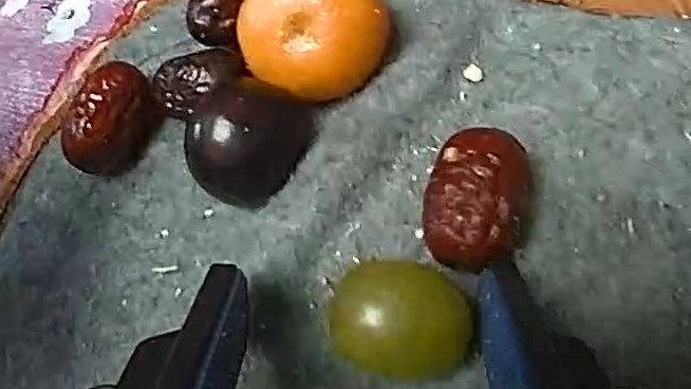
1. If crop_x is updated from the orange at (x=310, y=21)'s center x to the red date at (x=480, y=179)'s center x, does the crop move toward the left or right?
Right
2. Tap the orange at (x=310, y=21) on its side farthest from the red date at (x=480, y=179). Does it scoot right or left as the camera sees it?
Right
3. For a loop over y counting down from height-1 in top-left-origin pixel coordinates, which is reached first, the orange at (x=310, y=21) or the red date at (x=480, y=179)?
The red date
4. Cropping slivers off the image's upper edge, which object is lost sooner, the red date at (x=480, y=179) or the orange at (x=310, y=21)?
The orange
